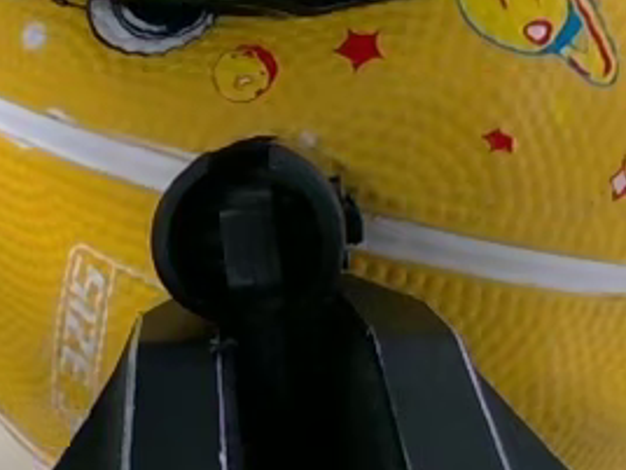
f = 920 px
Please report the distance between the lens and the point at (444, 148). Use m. It's roughly 0.104 meters from the lens.
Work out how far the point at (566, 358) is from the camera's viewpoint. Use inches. The point at (566, 358) sits about 4.3 inches away.
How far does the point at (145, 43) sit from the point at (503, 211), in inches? My estimate is 1.8 inches.
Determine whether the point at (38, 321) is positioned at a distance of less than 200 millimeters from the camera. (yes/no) Yes
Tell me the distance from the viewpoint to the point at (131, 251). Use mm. Roughly 108 millimeters from the viewpoint.
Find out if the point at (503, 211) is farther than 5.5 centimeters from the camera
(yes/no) Yes
